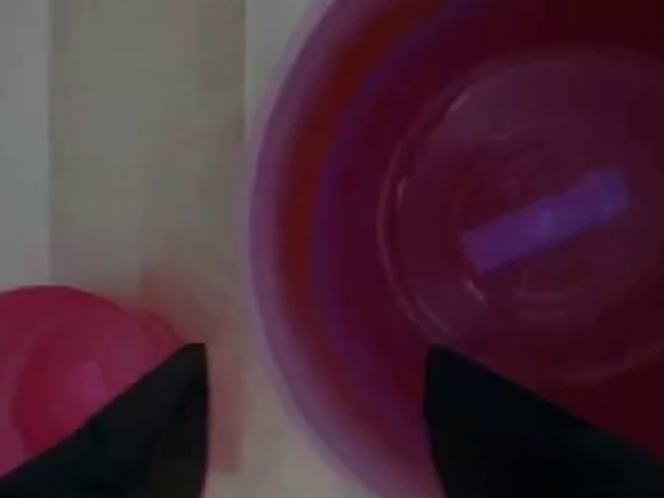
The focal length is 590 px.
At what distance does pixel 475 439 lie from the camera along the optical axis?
3.26 inches

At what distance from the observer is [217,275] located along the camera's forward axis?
0.239 metres

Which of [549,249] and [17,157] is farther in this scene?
[17,157]

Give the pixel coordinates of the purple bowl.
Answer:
(538, 226)

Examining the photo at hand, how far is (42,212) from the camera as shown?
0.794ft

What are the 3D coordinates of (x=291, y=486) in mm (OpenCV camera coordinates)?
(-17, 97, 239)

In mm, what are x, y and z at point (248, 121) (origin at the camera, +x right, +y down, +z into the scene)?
(-34, -51, 237)

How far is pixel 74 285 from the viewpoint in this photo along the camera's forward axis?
24.2 cm

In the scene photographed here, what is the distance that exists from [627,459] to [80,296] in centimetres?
20.4

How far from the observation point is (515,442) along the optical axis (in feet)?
0.241

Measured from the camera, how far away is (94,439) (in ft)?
0.216

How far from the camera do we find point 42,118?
24.1 centimetres

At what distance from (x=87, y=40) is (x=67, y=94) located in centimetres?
2.4

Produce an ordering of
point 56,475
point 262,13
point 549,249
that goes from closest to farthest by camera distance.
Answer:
1. point 56,475
2. point 549,249
3. point 262,13

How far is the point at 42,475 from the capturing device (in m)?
0.058

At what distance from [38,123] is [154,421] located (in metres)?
0.213

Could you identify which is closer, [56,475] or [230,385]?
[56,475]

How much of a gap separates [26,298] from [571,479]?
0.206 meters
